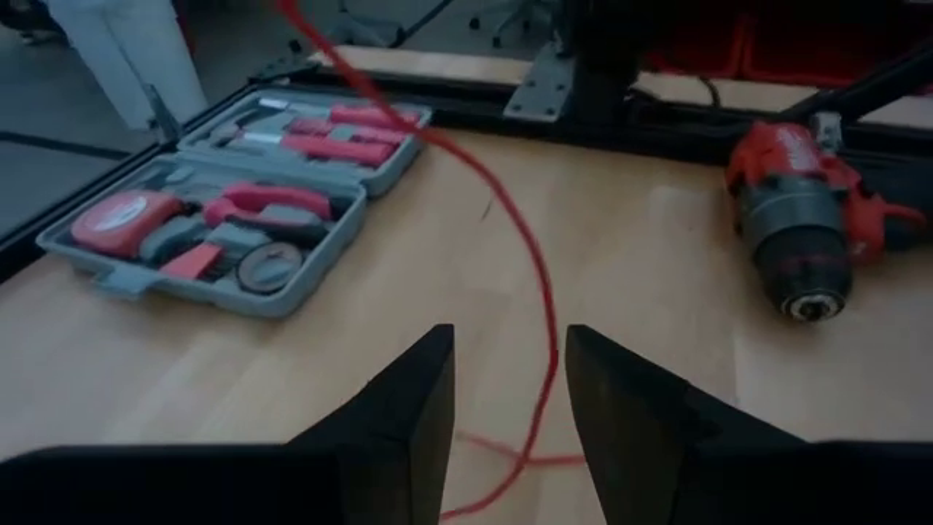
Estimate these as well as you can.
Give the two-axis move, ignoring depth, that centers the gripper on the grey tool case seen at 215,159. Centering the claw on the grey tool case seen at 215,159 means moving it 22.5 centimeters left and 0.5 centimeters up.
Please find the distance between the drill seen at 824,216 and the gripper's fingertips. The drill seen at 824,216 is located 25.5 centimeters from the end effector's fingertips.
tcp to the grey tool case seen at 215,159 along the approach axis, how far The axial distance from the jaws to the grey tool case seen at 215,159 is 30.3 centimeters.
